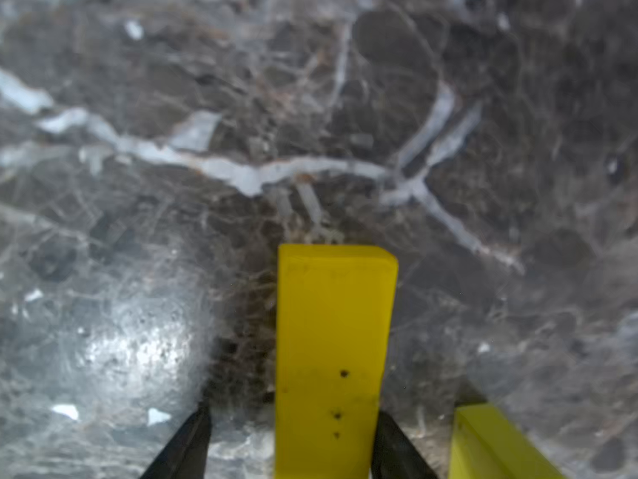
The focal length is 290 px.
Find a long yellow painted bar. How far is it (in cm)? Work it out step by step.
Location: (337, 296)
Edges: (276, 376), (381, 378)
Size in pixels = √((381 − 276)² + (378 − 376)²) = 105 px
Real size ≈ 2.8 cm
Distance from the camera = focal length × real size ÷ size in pixels = 290 × 2.8 ÷ 105 = 7.7 cm
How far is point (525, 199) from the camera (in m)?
0.085
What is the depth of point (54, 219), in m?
0.077
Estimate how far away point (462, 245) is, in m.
0.087
